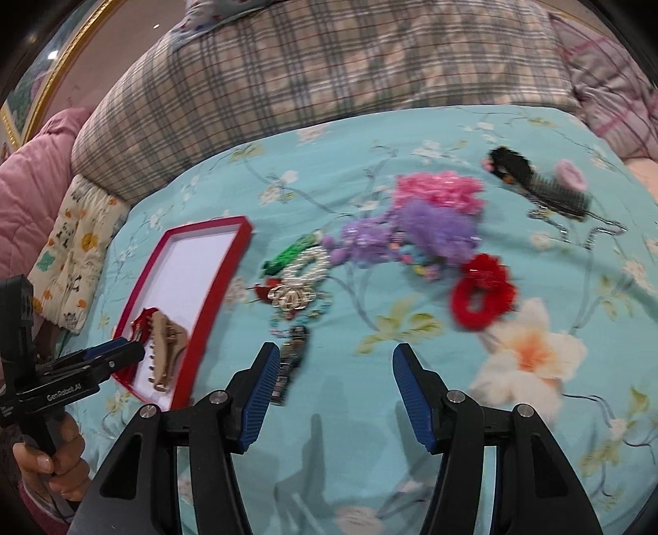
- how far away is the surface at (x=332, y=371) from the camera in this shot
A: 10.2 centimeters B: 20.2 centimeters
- B
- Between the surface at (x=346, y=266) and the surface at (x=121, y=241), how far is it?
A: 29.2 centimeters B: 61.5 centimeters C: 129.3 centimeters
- B
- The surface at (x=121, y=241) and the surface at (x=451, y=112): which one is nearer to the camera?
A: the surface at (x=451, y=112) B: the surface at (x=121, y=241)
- A
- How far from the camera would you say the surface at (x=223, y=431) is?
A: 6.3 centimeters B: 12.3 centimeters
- A
